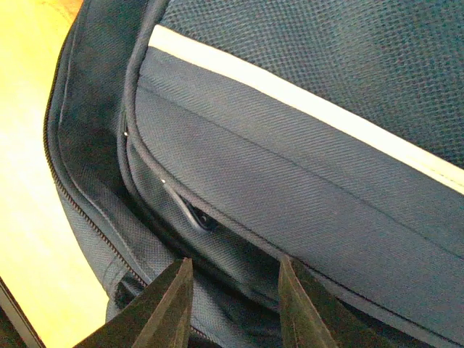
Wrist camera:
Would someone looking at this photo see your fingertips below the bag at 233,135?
Yes.
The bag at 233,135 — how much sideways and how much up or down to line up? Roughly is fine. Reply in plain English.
The end effector points straight at the bag at 233,135 after shifting 0 centimeters to the left and 4 centimeters up.
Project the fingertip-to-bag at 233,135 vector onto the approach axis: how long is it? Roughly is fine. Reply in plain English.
Along the gripper's pointing direction, the bag at 233,135 lies ahead of the fingertips by 4 centimeters.
